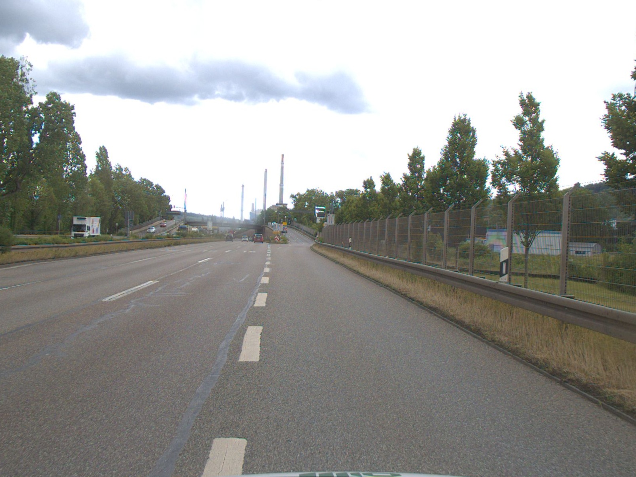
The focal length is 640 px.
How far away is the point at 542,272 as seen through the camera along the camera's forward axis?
1127 cm

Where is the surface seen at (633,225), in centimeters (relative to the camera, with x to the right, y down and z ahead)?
(412, -16, 840)

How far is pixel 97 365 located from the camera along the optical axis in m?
7.41

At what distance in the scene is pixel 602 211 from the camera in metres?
9.22

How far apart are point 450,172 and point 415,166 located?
8441 millimetres

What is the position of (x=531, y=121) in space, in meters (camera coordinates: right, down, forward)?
(6.72, -3.53, 20.20)

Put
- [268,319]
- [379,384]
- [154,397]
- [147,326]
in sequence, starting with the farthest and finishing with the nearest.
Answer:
1. [268,319]
2. [147,326]
3. [379,384]
4. [154,397]

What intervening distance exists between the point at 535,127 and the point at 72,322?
593 inches

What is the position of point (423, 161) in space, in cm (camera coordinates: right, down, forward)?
(601, -414, 3642)

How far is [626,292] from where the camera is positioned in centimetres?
848

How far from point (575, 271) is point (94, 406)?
7.50m

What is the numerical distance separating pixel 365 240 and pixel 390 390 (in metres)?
29.0

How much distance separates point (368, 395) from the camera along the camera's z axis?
6.21m

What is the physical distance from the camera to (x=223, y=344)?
29.8ft

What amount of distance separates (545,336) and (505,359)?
965 mm

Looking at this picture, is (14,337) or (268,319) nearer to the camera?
(14,337)

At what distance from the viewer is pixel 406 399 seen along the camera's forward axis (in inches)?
240

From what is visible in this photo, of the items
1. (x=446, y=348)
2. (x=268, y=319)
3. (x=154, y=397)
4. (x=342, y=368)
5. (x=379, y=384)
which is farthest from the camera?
(x=268, y=319)

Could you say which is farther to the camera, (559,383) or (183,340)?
(183,340)

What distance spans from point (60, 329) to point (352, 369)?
515 cm

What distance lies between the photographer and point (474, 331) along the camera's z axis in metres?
10.1

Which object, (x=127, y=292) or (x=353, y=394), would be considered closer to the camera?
(x=353, y=394)

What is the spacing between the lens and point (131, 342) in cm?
897
